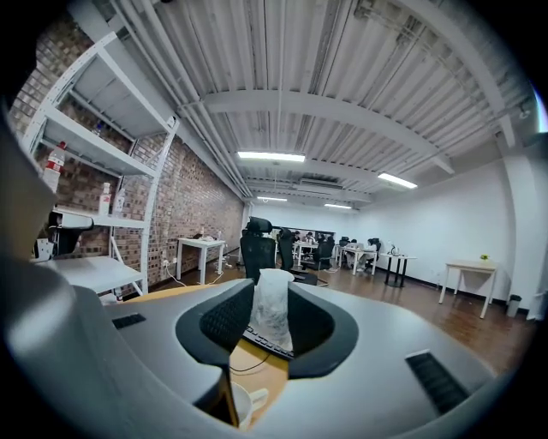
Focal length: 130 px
Operator: What's the camera's distance to the surface at (x=255, y=210)?
Robot: 4.92 m
Operator: Given the surface at (x=381, y=226) and the surface at (x=226, y=266), return the one farther from the camera.
Robot: The surface at (x=381, y=226)
Operator: Does the surface at (x=253, y=189) appear closer to the camera than the surface at (x=178, y=277) in this picture? Reply YES or NO.
Robot: NO
